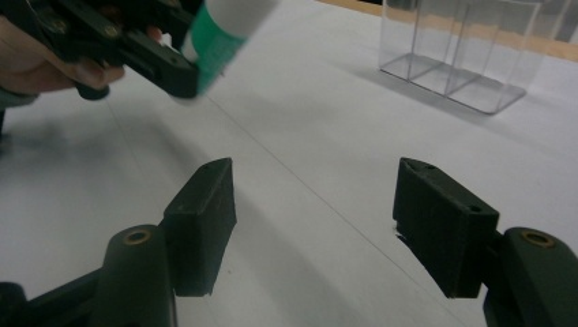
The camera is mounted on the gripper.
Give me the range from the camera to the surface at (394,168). 212 mm
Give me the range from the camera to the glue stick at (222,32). 131 mm
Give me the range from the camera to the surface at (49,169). 259 mm
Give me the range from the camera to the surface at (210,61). 149 mm
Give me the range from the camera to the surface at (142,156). 259 mm
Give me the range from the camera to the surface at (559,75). 272 mm
